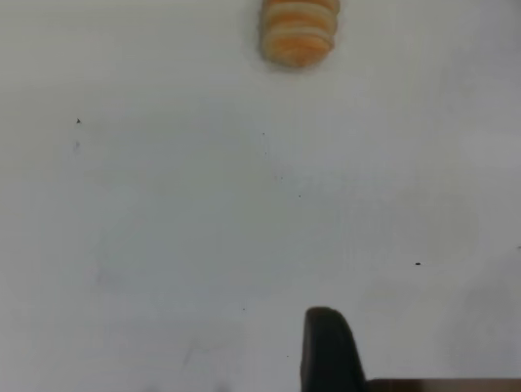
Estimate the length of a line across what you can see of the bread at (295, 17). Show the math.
True span ~ 6.2 cm
Opposite edges: (262, 15), (336, 21)
Apparent span = sqrt((336 - 262)**2 + (21 - 15)**2) = 74 px
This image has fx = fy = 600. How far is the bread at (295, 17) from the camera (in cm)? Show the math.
Depth = focal length * true span / apparent span = 600 * 6.2 / 74 = 50.3 cm
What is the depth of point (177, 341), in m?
0.46
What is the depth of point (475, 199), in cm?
50.4
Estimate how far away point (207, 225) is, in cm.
48.5
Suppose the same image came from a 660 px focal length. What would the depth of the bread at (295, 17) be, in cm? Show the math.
Depth = focal length * true span / apparent span = 660 * 6.2 / 74 = 55.3 cm
